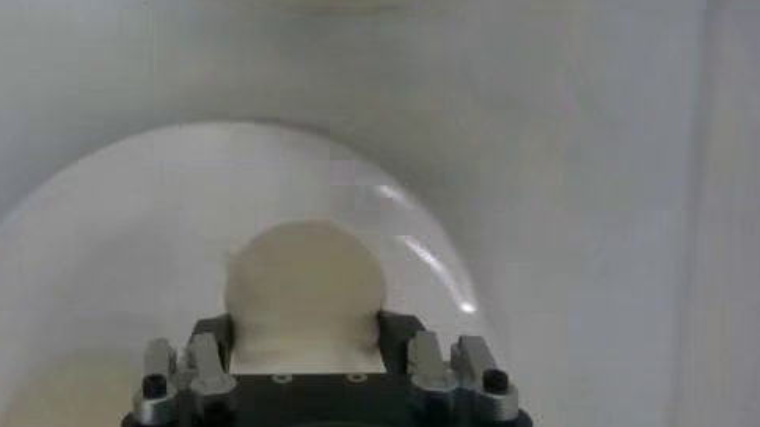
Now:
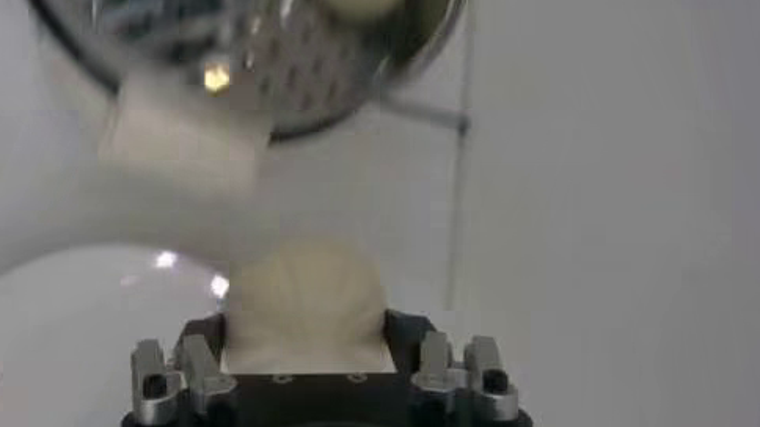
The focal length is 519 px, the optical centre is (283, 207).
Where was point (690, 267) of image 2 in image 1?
out of view
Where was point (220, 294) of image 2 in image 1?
[374, 194]
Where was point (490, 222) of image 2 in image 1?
[759, 77]
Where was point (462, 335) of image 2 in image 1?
[715, 246]
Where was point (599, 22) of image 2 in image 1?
out of view
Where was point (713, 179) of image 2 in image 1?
out of view
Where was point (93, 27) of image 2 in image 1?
out of view
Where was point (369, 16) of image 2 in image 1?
out of view
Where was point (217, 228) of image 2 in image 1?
[359, 99]
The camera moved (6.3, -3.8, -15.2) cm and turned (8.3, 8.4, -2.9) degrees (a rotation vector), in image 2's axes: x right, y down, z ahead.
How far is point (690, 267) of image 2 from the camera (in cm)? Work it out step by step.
Match in image 1: out of view, so can't triangulate
Depth ~ 70.8 cm
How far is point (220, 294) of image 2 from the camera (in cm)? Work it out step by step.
Match in image 1: (374, 194)
Lens distortion: small
Without the rotation = (374, 194) rotated by (-8.3, -8.4, 2.9) degrees = (296, 272)
Disparity in x = 296 - 220 = 76 px
Pixels from centre = 296 - 283 = 13 px
Depth = (focal length * move right - pixels from centre * move ahead) / disparity = (519 * 6.3 - 13 * (-15.2)) / 76 = (3269.7 - (-197.6)) / 76 = 3467.3 / 76 = 45.6 cm
